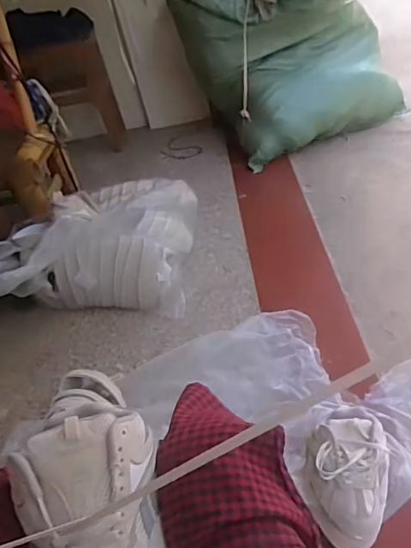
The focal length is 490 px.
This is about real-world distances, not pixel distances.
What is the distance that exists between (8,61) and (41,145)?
0.253 meters

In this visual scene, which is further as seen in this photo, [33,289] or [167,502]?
[33,289]

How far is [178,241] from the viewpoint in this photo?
1405 millimetres

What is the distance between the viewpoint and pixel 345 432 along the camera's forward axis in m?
0.773

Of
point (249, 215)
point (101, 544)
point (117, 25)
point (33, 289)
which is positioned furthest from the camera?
point (117, 25)

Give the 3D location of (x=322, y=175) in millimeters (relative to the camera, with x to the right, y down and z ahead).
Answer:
(408, -318, 1659)

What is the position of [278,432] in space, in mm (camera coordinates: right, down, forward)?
(71, 153, 440)

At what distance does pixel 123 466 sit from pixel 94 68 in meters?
1.912

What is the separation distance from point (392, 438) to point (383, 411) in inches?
3.56

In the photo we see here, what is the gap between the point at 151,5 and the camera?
6.375 ft

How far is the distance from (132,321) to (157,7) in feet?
4.242

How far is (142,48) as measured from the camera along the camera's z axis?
2.027 metres

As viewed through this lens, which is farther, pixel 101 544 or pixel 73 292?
pixel 73 292

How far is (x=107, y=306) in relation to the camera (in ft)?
4.375

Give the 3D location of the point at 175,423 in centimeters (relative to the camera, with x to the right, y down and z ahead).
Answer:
(-2.7, 14.9, 46.6)

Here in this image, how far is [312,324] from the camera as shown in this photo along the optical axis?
3.693ft

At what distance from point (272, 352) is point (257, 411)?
0.149 metres

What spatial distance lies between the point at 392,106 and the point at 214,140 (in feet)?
2.342

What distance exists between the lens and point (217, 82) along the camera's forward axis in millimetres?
1768

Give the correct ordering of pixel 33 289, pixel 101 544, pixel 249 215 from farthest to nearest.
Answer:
pixel 249 215 → pixel 33 289 → pixel 101 544

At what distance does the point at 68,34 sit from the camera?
1923 mm

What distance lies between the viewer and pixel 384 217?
1.427 m
